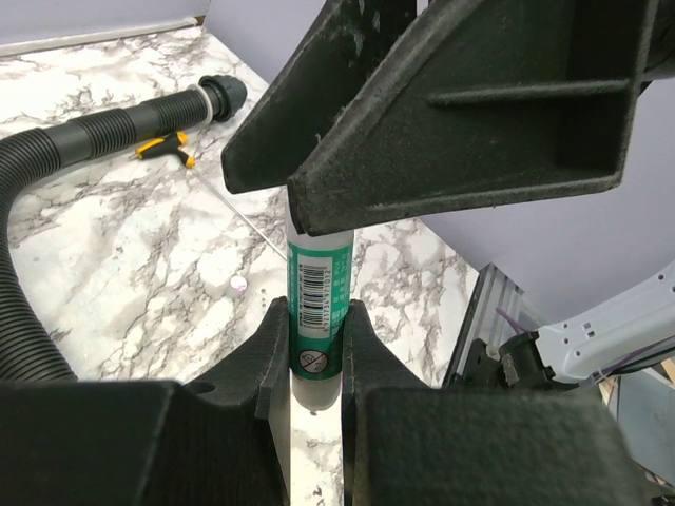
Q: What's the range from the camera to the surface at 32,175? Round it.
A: 0.41 metres
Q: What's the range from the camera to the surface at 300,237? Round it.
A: 0.11 metres
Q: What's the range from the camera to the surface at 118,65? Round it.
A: 0.60 metres
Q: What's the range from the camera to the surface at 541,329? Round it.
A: 0.51 metres
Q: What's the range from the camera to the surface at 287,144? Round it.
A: 0.13 metres
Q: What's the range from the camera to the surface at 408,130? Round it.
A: 0.09 metres
